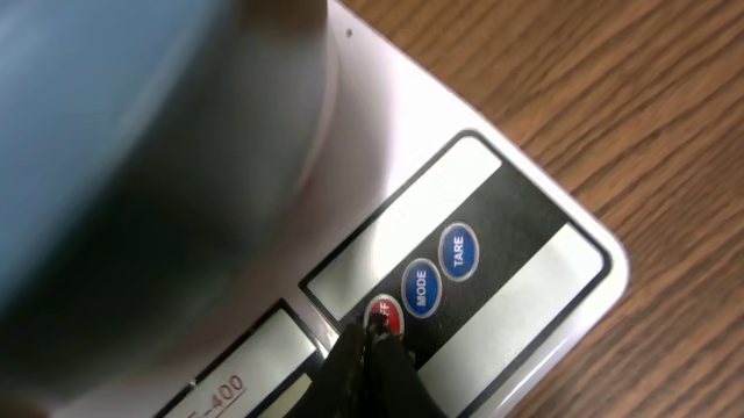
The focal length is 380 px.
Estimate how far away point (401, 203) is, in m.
0.108
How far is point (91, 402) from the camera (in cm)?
10.6
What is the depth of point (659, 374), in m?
0.104
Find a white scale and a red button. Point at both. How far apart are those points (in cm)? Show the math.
White scale: at (414, 232), depth: about 10.6 cm
Red button: at (384, 305), depth: about 10.3 cm
Gap across the image: about 2.2 cm
Depth gap = 10.6 - 10.3 = 0.3 cm
Straight-line distance = sqrt(gap across the image^2 + depth gap^2) = sqrt(2.2^2 + 0.3^2) = 2.2 cm
